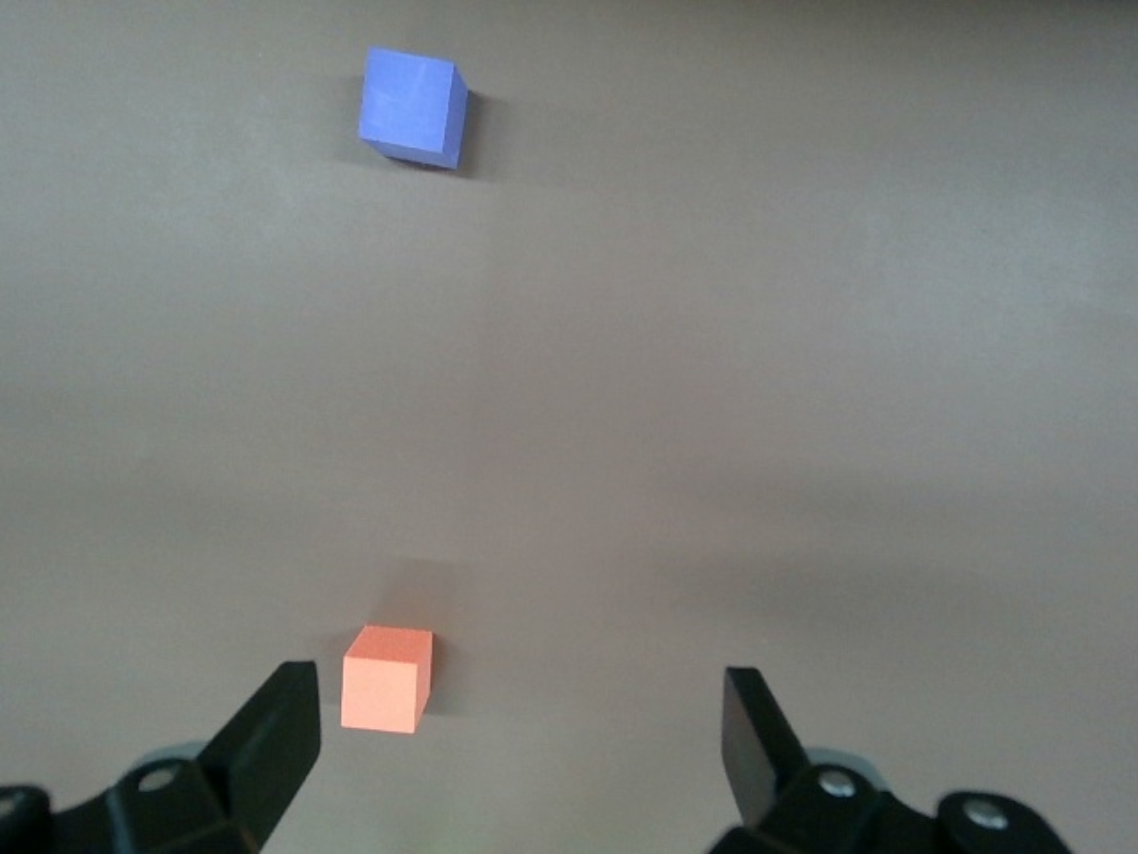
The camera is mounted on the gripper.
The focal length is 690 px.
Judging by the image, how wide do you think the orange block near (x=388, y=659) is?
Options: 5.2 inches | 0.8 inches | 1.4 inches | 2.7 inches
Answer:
2.7 inches
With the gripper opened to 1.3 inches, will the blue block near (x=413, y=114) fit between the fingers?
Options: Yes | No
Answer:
No
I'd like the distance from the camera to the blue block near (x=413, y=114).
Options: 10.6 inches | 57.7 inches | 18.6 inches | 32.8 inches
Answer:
18.6 inches
